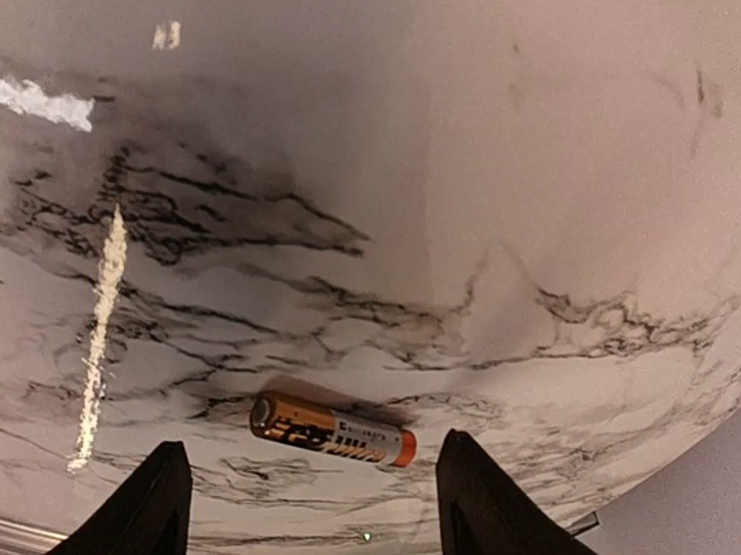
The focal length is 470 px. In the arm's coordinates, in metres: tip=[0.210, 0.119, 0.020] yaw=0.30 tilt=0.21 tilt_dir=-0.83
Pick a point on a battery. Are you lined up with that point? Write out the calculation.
Battery: at (281, 418)
Where the gripper would land: (314, 451)
Offset right in the image: about -0.007 m
Offset up in the image: about 0.013 m
Image right, in the arm's axes = (cos(yaw), sin(yaw)) = (cos(0.30), sin(0.30)) = (0.955, 0.296)
Image up, in the arm's axes = (-sin(yaw), cos(yaw)) = (-0.296, 0.955)
Move = offset right * image right + offset up * image up = -0.007 * (0.955, 0.296) + 0.013 * (-0.296, 0.955) = (-0.011, 0.010) m
New position = tip + move = (0.210, 0.119) + (-0.011, 0.010) = (0.199, 0.129) m
Distance to move = sqrt((-0.011)^2 + 0.010^2) = 0.015 m
Lined up (within 0.02 m)? 0.015 < 0.02, so yes
